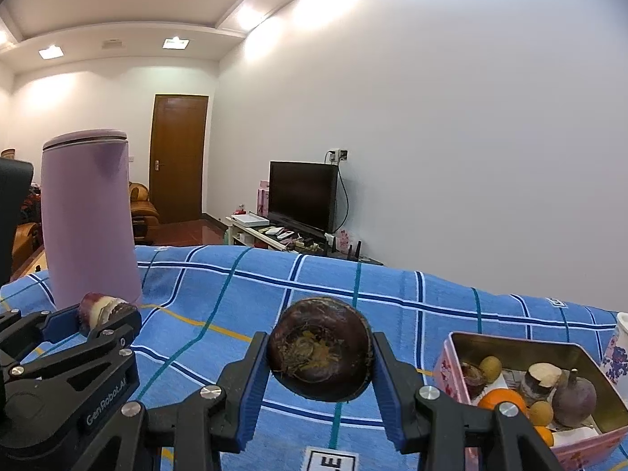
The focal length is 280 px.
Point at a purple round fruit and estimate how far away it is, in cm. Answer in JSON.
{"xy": [320, 353], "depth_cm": 10.0}
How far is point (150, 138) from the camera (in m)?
3.33
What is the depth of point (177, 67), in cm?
311.2
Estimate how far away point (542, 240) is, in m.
0.90
